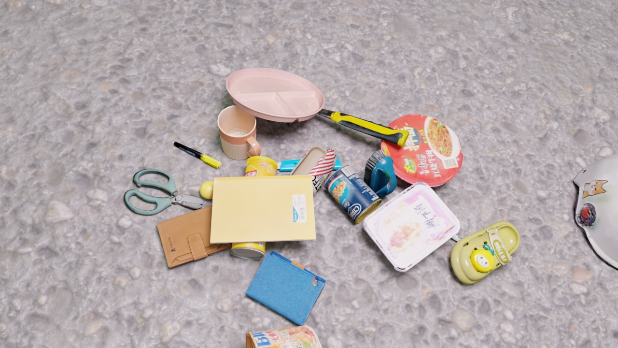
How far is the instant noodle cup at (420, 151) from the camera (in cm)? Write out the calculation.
Opposite edges: (380, 149), (461, 149)
Real size parallel to the image plane ≈ 19.1 cm
Size in pixels = 461 - 380 = 81 px
Focal length ≈ 440 px
Distance from the camera = focal length × real size / size in pixels = 440 × 19.1 / 81 = 103.8 cm
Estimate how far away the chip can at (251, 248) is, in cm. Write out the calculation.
Opposite edges: (264, 156), (245, 259)
Real size parallel to the image plane ≈ 22.3 cm
Size in pixels = √((264 - 245)² + (259 - 156)²) = 105 px
Distance from the camera = focal length × real size / size in pixels = 440 × 22.3 / 105 = 93.4 cm
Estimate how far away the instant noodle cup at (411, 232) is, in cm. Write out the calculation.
Opposite edges: (379, 248), (442, 200)
Real size parallel to the image plane ≈ 17.0 cm
Size in pixels = √((442 - 379)² + (248 - 200)²) = 79 px
Distance from the camera = focal length × real size / size in pixels = 440 × 17.0 / 79 = 94.7 cm
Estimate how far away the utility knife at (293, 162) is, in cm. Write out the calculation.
Opposite edges: (277, 166), (341, 163)
Real size parallel to the image plane ≈ 14.9 cm
Size in pixels = √((341 - 277)² + (166 - 163)²) = 64 px
Distance from the camera = focal length × real size / size in pixels = 440 × 14.9 / 64 = 102.4 cm
